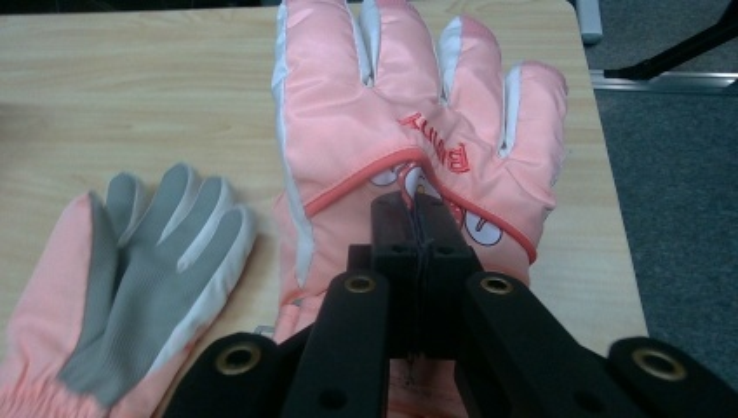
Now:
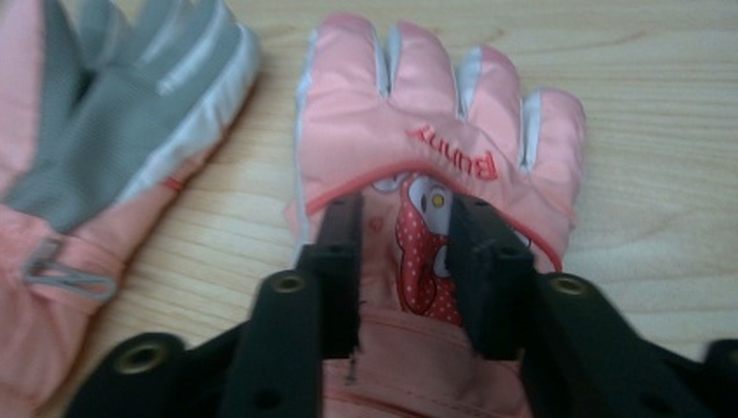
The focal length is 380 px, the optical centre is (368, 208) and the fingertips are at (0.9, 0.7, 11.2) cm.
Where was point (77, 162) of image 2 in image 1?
[118, 342]
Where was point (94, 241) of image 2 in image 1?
[131, 408]
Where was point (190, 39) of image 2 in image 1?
[201, 216]
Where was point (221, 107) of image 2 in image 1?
[227, 278]
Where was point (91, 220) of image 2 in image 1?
[129, 391]
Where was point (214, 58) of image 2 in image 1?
[221, 237]
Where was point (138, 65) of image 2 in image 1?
[159, 240]
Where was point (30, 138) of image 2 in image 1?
[80, 322]
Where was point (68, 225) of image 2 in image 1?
[112, 399]
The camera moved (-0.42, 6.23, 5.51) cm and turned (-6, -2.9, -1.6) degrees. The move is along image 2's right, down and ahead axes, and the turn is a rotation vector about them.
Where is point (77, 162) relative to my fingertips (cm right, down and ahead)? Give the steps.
Match in image 1: (118, 342)
Lens distortion: small
With the camera's turn undone = (118, 342) rotated by (6, 2.9, 1.6) degrees = (149, 289)
Disparity in y = 289 - 162 = 127 px
Pixels from centre = 289 - 208 = 81 px
Depth = (focal length * move down - pixels from centre * move ahead) / disparity = (380 * 6.23 - 81 * 5.51) / 127 = (2367.4 - 446.31) / 127 = 1921.09 / 127 = 15.1 cm
Right of the camera = (x - centre x) * depth / focal length = (77 - 368) * 15.1 / 380 = -11.6 cm
Down from the camera = (y - centre y) * depth / focal length = (162 - 208) * 15.1 / 380 = -1.8 cm
Offset = (right, down, depth) - fingertips = (-11.6, -1.8, 15.1) - (0.9, 0.7, 11.2) = (-12.5, -2.5, 3.9) cm
Would closing now pinch that exact spot? no
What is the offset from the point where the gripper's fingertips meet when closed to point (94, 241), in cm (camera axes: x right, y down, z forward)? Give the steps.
Match in image 1: (131, 408)
Lens distortion: small
With the camera's turn undone = (131, 408) rotated by (6, 2.9, 1.6) degrees = (162, 349)
Disparity in y = 349 - 241 = 108 px
Pixels from centre = 349 - 208 = 141 px
Depth = (focal length * move down - pixels from centre * move ahead) / disparity = (380 * 6.23 - 141 * 5.51) / 108 = (2367.4 - 776.91) / 108 = 1590.49 / 108 = 14.7 cm
Right of the camera = (x - centre x) * depth / focal length = (94 - 368) * 14.7 / 380 = -10.6 cm
Down from the camera = (y - centre y) * depth / focal length = (241 - 208) * 14.7 / 380 = 1.3 cm
Offset = (right, down, depth) - fingertips = (-10.6, 1.3, 14.7) - (0.9, 0.7, 11.2) = (-11.5, 0.6, 3.5) cm
Would closing now pinch that exact spot? no
